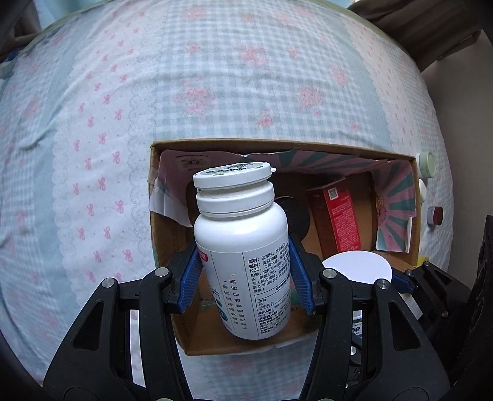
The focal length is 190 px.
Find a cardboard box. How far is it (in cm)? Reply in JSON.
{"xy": [201, 333], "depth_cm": 13.5}
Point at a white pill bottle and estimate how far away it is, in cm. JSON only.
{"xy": [240, 229], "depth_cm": 7.9}
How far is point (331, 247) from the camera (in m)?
0.220
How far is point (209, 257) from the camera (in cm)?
8.3
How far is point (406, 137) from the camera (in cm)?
32.1
